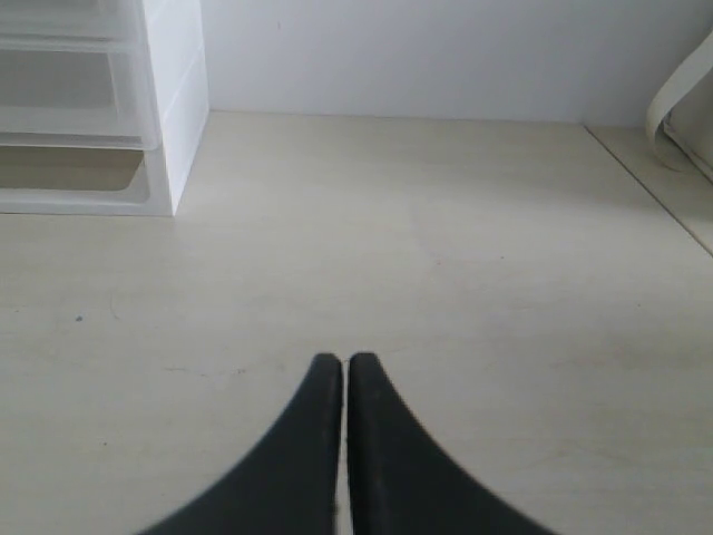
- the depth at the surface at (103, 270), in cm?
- Around 40.0 centimetres.
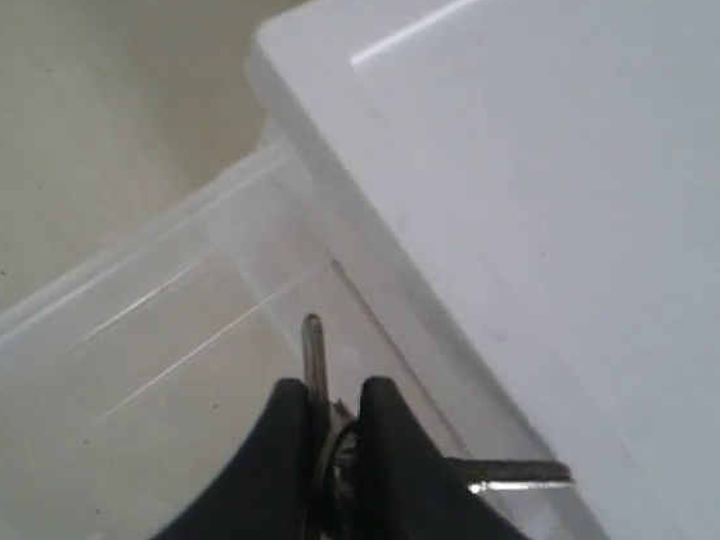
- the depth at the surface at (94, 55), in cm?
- Around 39.7 centimetres.
